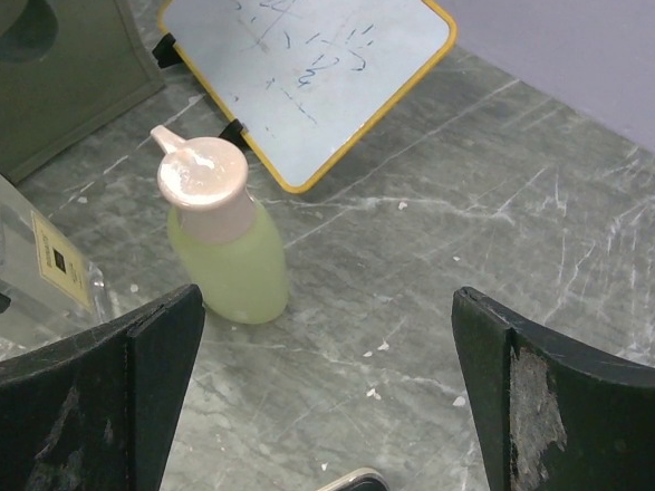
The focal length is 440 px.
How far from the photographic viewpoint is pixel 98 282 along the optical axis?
1.261 feet

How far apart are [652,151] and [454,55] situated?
264 mm

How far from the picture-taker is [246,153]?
0.469m

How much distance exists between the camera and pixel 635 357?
390mm

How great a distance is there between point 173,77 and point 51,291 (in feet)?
1.054

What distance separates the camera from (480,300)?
0.124m

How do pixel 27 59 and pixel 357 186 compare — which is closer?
pixel 27 59

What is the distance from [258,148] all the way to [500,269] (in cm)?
26.7

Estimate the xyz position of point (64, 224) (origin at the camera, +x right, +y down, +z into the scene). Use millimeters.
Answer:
(-249, -20, 422)

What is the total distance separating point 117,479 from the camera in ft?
0.305

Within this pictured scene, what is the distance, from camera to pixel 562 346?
90 mm

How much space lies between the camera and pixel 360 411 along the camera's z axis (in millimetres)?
359

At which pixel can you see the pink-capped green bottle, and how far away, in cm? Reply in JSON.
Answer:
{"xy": [230, 261], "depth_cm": 27.7}

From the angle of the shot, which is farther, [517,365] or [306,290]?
[306,290]

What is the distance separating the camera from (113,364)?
0.296ft

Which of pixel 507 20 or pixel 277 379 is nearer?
pixel 277 379

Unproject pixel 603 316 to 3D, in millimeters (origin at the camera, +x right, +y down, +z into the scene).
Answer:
(263, 68, 406)

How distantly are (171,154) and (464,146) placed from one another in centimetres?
35.0
